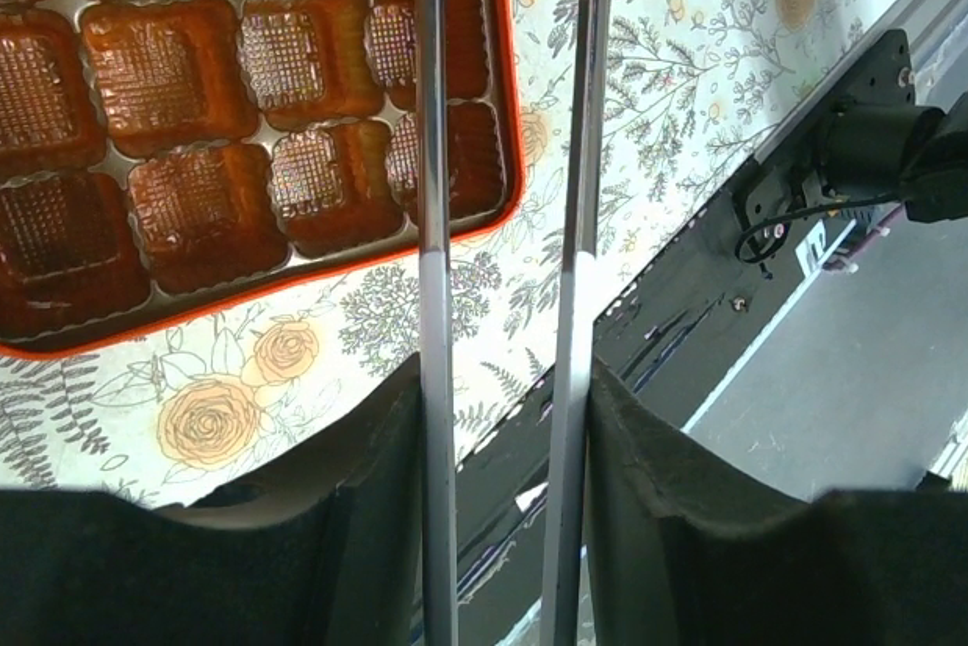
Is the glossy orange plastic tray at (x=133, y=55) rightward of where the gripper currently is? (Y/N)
N
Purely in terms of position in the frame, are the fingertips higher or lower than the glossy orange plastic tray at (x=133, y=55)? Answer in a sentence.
In the frame, the fingertips appear lower than the glossy orange plastic tray at (x=133, y=55).
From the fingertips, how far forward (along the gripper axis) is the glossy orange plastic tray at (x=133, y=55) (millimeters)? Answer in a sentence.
The forward distance from the fingertips along the gripper's axis to the glossy orange plastic tray at (x=133, y=55) is 95 millimeters.
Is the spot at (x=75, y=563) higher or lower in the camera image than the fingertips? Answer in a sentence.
The spot at (x=75, y=563) is lower in the camera image.
